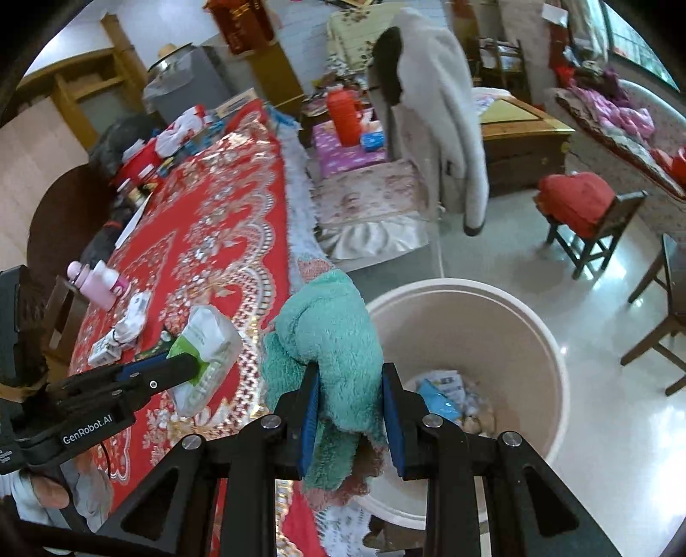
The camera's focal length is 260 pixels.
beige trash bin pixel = x=532, y=342
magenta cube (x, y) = magenta cube not visible
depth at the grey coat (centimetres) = 41.5
